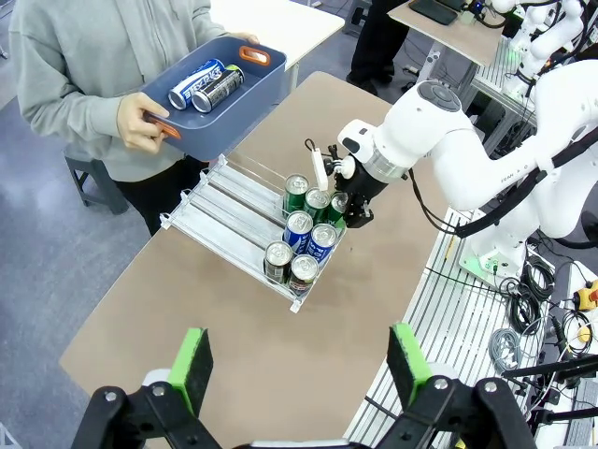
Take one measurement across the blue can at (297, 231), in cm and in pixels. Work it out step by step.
Actual span ≈ 4.9 cm
Endpoints: (285, 228), (309, 235)
Span in the image = √((309 - 285)² + (235 - 228)²) = 25 px
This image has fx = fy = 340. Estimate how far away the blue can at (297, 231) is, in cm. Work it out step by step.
Distance from the camera = focal length × actual span / span in the image = 340 × 4.9 / 25 = 66.6 cm
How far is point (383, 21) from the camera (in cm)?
189.3
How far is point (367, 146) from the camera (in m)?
0.530
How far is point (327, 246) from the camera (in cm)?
63.8
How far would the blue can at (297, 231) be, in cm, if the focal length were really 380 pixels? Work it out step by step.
Distance from the camera = focal length × actual span / span in the image = 380 × 4.9 / 25 = 74.5 cm
